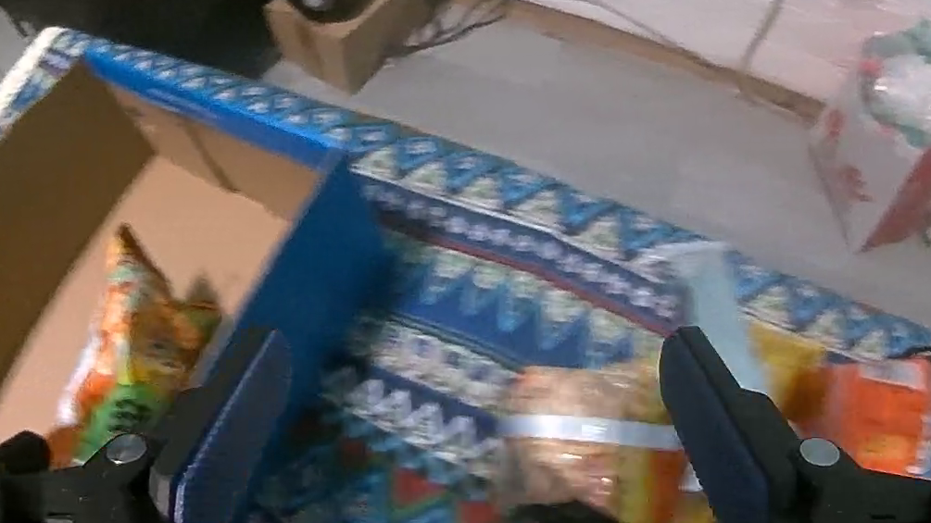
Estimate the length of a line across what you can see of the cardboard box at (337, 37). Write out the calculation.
Real size ≈ 27.1 cm
Endpoints: (284, 55), (434, 5)
Size in pixels = √((434 − 284)² + (55 − 5)²) = 158 px
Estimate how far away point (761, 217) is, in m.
0.734
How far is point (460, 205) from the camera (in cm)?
33.4
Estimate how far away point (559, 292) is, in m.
0.298
